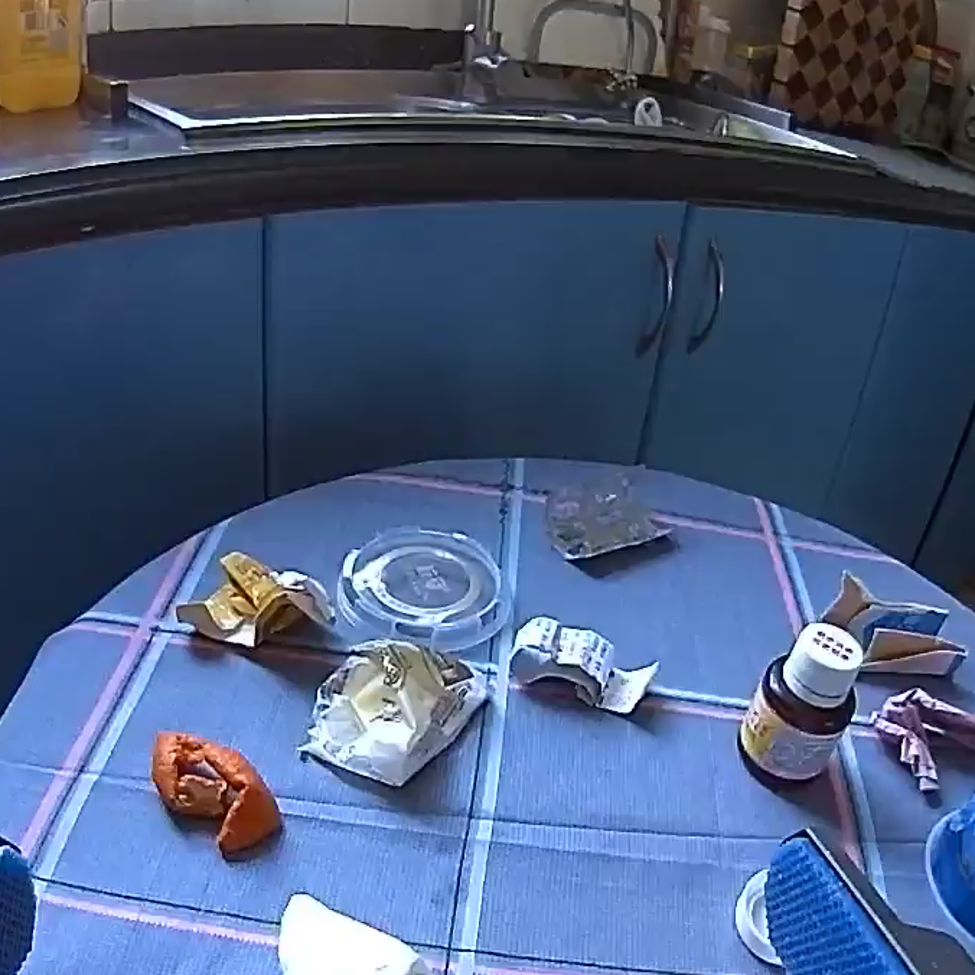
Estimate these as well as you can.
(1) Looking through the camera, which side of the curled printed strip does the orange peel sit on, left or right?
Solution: Left
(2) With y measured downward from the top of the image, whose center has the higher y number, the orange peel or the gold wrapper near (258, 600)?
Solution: The orange peel
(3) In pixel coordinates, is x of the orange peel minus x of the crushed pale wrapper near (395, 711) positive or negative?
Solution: Negative
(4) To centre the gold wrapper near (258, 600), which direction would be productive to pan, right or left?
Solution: Left
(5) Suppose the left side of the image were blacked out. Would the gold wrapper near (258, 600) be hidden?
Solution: Yes
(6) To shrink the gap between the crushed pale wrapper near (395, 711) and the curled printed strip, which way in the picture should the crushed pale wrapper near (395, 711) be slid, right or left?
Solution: Right
